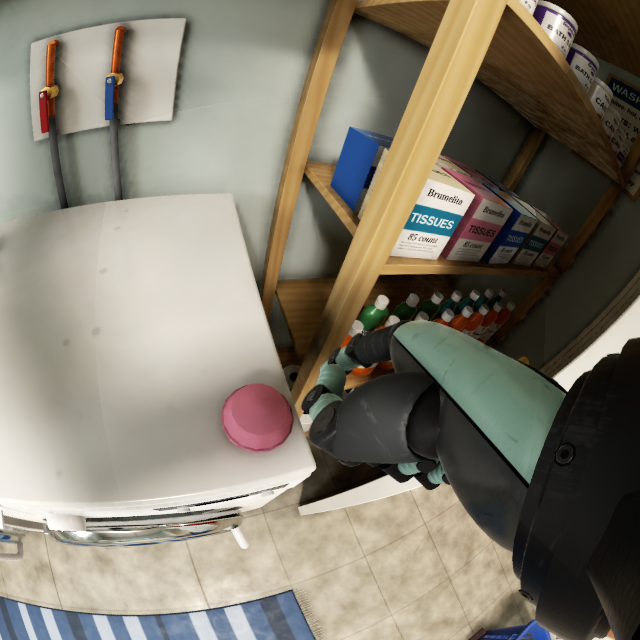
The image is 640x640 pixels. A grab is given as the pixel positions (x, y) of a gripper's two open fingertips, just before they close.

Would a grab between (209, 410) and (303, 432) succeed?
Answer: Yes

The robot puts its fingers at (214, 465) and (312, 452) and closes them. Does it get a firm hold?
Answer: No

